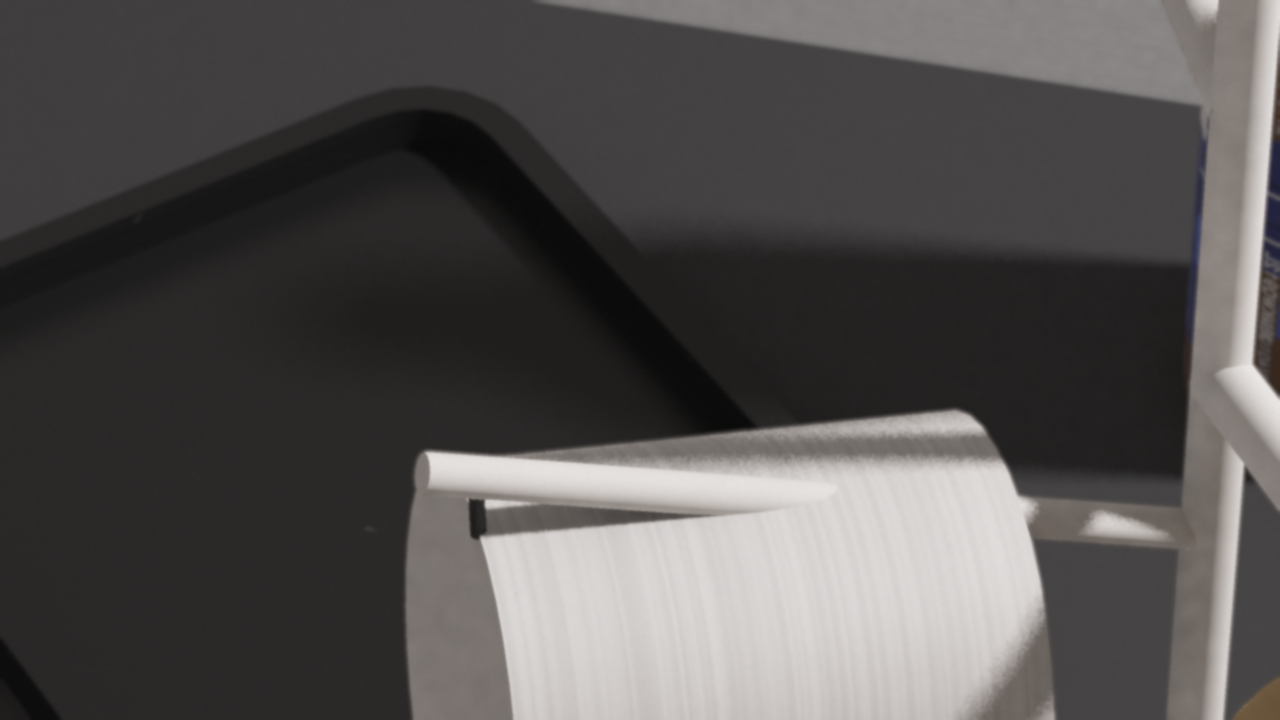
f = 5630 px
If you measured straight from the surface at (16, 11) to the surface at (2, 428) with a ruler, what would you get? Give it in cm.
Around 15 centimeters.

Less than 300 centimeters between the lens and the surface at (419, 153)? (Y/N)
Y.

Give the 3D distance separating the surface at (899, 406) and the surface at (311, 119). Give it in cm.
Around 15 centimeters.

